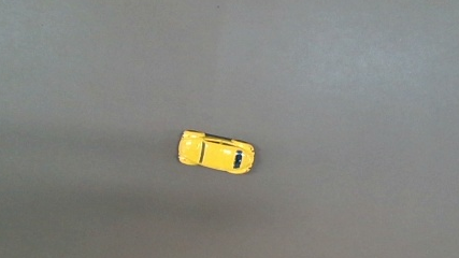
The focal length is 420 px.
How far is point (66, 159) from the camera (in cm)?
60.3
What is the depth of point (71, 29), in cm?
57.3
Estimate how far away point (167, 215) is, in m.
0.613
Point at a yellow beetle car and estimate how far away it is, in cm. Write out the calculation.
Pixel: (215, 152)
Edges: (178, 145), (254, 160)
Span in pixels = √((254 - 178)² + (160 - 145)²) = 77 px
True span ≈ 10.5 cm
Depth = focal length · true span / span in pixels = 420 · 10.5 / 77 = 57.3 cm
